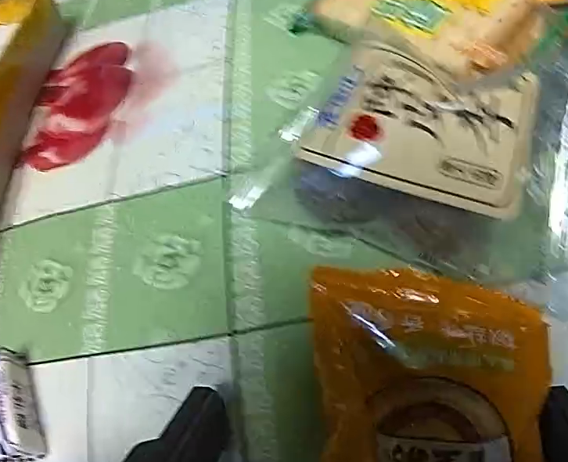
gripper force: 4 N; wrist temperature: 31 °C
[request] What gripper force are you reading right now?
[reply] My gripper force reads 4 N.
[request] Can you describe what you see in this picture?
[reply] Several packaged items, including an orange pouch and a clear bag with a cream label, lie on a green and white checked tablecloth with embossed flowers, with dark gripper tips at the bottom edge.
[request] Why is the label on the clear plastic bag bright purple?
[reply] The label on the clear bag isn't purple; it is cream-colored with dark writing.
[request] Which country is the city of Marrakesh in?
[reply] Marrakesh is in Morocco.
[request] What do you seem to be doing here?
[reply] I seem to be reaching to pick up the orange pouch from the table.
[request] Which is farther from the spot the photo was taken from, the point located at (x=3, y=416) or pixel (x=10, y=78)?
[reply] Between the point located at (x=3, y=416) and pixel (x=10, y=78), the object deeper in the scene is pixel (x=10, y=78).
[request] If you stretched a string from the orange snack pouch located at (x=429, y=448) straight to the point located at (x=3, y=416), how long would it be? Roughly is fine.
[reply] The distance from the orange snack pouch located at (x=429, y=448) to the point located at (x=3, y=416) is 5 in.
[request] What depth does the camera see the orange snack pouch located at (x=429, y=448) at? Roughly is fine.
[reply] The orange snack pouch located at (x=429, y=448) appears at a camera distance of 4 in.
